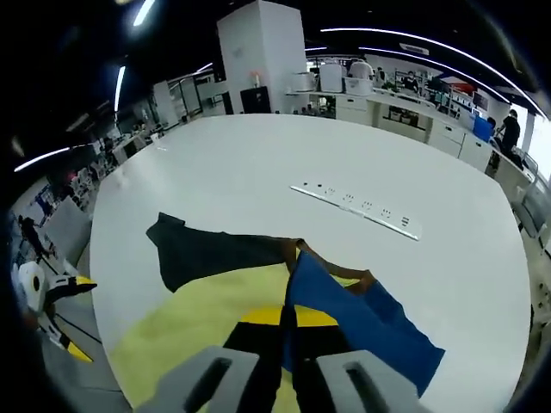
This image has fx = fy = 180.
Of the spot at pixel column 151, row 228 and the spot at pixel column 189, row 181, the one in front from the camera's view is the spot at pixel column 151, row 228.
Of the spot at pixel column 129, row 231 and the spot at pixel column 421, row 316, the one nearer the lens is the spot at pixel column 421, row 316.
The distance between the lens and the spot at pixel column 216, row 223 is 13.9 inches.
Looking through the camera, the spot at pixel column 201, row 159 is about 24.1 inches away.
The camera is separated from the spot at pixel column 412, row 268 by 9.1 inches.
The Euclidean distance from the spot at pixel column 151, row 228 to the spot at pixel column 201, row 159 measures 13.8 inches.
